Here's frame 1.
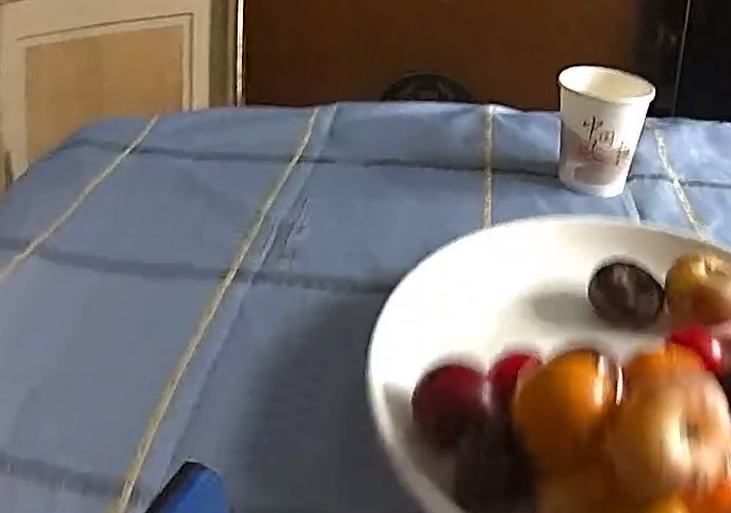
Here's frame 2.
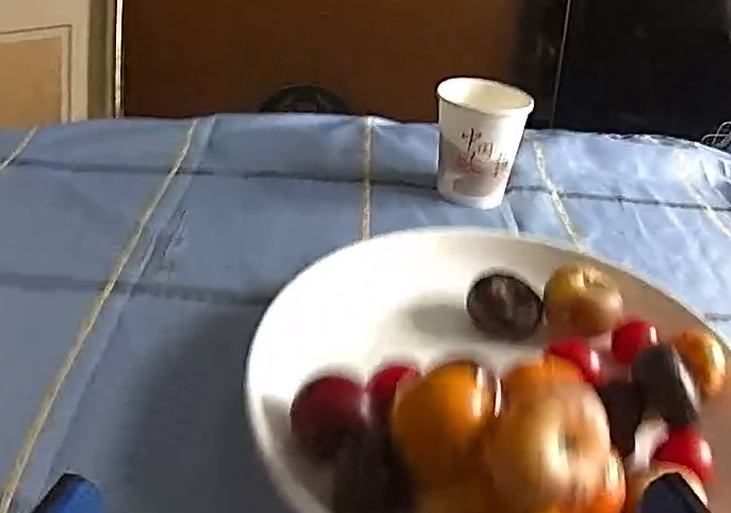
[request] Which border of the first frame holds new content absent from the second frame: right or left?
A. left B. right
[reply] A. left
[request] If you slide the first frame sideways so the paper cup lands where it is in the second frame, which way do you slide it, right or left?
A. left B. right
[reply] A. left
